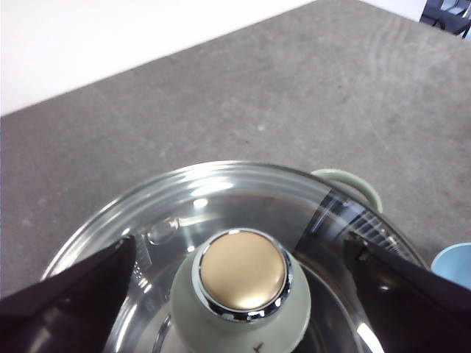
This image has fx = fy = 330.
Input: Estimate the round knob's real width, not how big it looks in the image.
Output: 4.0 cm
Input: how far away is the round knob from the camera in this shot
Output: 15.4 cm
